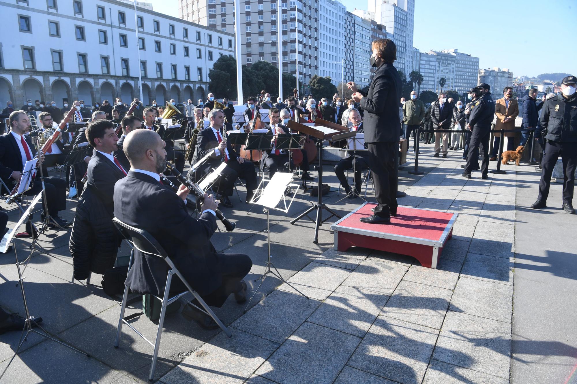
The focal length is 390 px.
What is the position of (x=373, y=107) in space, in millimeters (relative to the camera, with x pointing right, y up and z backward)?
(1007, 998, -4602)

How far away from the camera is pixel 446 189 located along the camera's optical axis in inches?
332

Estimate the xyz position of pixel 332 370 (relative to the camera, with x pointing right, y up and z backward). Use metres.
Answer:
(0.31, -1.25, -2.73)

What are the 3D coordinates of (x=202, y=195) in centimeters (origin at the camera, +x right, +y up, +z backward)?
(-70, -3, -316)

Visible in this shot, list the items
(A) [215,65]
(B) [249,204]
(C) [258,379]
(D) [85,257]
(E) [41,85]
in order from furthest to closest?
(A) [215,65]
(E) [41,85]
(B) [249,204]
(D) [85,257]
(C) [258,379]

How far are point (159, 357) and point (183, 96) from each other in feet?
214

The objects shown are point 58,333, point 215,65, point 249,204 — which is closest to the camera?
point 58,333

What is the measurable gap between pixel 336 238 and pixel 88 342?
2963 mm

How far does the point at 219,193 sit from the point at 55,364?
4596 mm

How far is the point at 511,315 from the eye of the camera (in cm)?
344

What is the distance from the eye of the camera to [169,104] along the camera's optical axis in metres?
10.1

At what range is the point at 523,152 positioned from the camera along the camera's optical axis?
11664 mm

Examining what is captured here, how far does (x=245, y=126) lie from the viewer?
40.4 feet

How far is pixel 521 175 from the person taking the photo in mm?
9891

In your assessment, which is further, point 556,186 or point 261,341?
point 556,186

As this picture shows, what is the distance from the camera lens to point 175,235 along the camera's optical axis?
9.04 ft

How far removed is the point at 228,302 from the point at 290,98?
10462mm

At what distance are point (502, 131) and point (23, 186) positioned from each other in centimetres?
1019

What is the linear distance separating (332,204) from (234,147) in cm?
338

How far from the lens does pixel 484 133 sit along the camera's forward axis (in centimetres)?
908

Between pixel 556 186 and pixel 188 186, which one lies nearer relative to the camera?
pixel 188 186

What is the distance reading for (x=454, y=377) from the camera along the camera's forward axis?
265 centimetres
